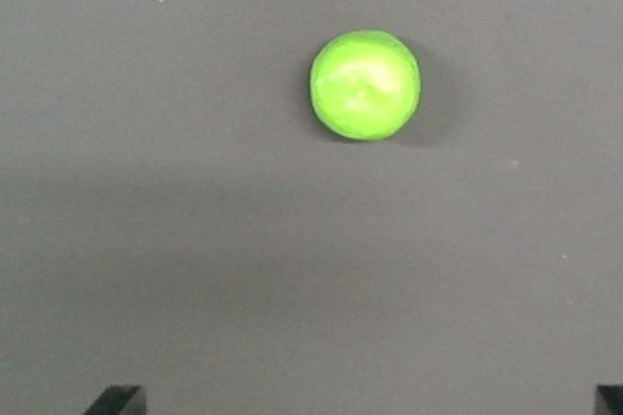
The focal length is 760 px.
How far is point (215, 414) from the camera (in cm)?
63.8
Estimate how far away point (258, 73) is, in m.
0.579
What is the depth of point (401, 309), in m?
0.618
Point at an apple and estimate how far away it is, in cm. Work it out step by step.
Location: (364, 83)
Edge pixels: (309, 85), (421, 85)
Size in the image = 421 - 309 = 112 px
True size: about 7.8 cm
Distance = focal length * true size / size in the image = 760 * 7.8 / 112 = 52.9 cm
